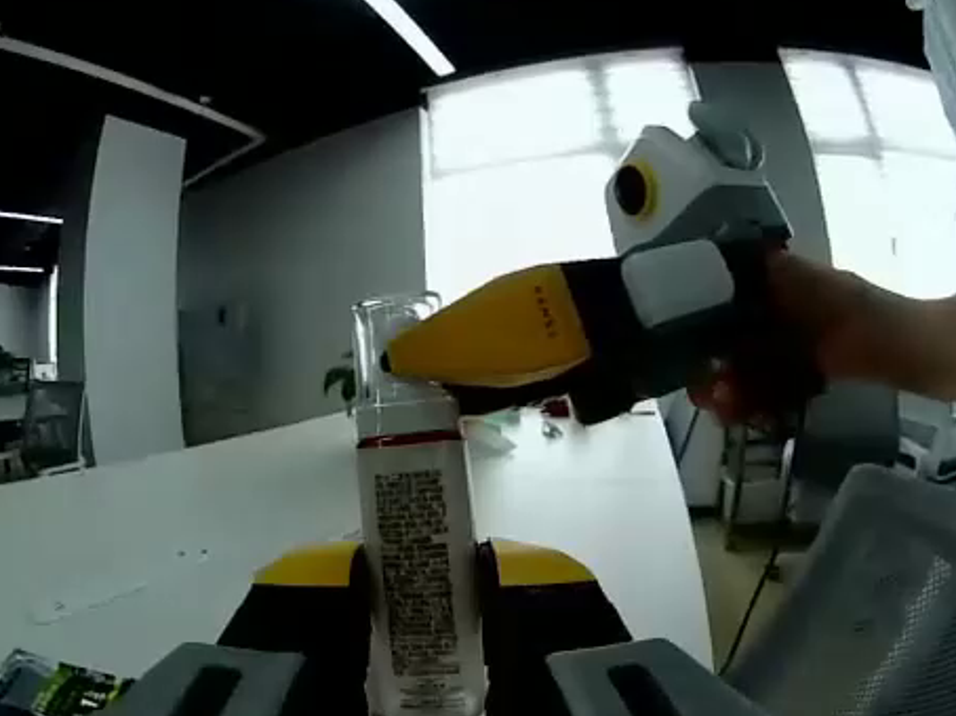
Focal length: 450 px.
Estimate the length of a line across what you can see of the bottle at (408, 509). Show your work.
Real size ≈ 2.5 cm
Edge pixels: (363, 512), (471, 505)
Size in pixels = √((471 − 363)² + (512 − 505)²) = 108 px
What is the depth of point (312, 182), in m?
3.069
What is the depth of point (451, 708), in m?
0.088
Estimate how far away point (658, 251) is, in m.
0.108
